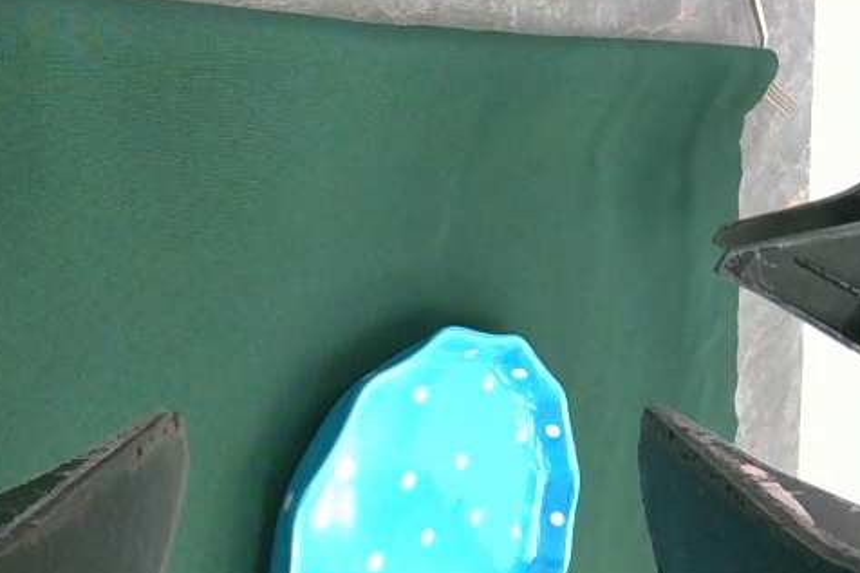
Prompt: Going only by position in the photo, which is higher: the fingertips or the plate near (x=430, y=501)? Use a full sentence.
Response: In the photo, the fingertips appear higher than the plate near (x=430, y=501).

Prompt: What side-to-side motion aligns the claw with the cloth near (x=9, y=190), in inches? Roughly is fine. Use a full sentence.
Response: I need to move sideways to line up with the cloth near (x=9, y=190), and the move is 4 in to the left.

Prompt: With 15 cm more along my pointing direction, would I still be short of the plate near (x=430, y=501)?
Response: No

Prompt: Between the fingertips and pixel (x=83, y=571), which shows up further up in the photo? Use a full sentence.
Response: The fingertips are further up in the photo.

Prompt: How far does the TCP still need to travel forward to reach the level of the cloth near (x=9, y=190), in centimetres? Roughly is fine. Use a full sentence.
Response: Along the tool axis, the cloth near (x=9, y=190) sits beyond the tool tip by 8 cm.

